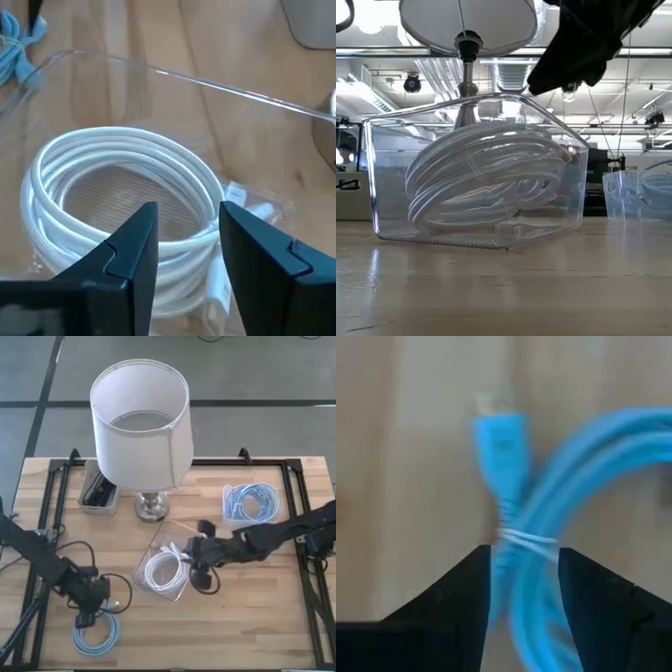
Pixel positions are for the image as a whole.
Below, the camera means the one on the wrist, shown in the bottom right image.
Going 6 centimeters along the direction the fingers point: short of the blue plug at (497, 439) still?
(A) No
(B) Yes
(A)
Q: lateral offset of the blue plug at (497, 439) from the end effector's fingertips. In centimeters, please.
Left by 1.0 centimeters
